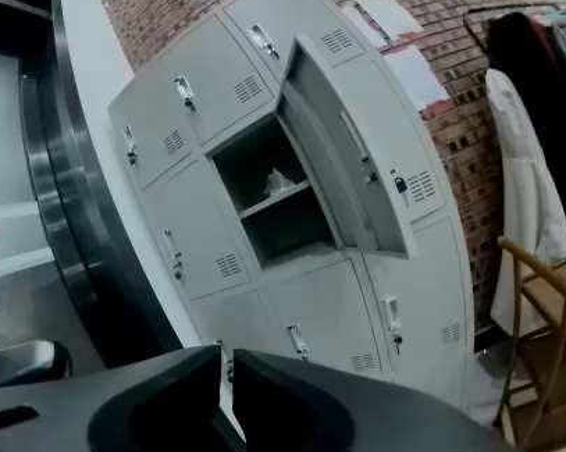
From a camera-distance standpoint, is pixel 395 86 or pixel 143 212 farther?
pixel 143 212

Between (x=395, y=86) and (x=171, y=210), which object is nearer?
(x=395, y=86)

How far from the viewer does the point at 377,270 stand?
22.63 inches

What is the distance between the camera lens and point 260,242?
0.849 meters

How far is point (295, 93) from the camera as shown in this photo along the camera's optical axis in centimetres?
42.9

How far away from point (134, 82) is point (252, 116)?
552 mm

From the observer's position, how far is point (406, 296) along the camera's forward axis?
568 mm

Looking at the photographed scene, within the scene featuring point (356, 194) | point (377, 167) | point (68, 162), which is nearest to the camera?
point (377, 167)

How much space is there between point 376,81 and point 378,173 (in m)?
0.363

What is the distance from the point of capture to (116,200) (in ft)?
2.044

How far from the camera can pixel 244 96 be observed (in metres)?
0.574

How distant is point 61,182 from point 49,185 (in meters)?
0.061

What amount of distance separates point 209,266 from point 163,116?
1.836 feet

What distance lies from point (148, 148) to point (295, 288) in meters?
0.711

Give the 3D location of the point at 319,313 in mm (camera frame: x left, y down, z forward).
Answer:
(-117, 263, 616)

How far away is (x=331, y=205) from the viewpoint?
1.840 ft

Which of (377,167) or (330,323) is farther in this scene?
(330,323)

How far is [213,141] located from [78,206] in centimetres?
54.5

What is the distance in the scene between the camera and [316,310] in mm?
617

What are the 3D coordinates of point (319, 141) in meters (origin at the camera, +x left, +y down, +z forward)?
(-0.080, -0.179, 0.444)

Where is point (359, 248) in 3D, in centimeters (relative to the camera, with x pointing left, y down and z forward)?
(-17.5, 4.8, 48.1)

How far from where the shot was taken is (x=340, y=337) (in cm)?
61.4

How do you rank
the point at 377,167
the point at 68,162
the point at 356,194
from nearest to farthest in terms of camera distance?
the point at 377,167 → the point at 356,194 → the point at 68,162
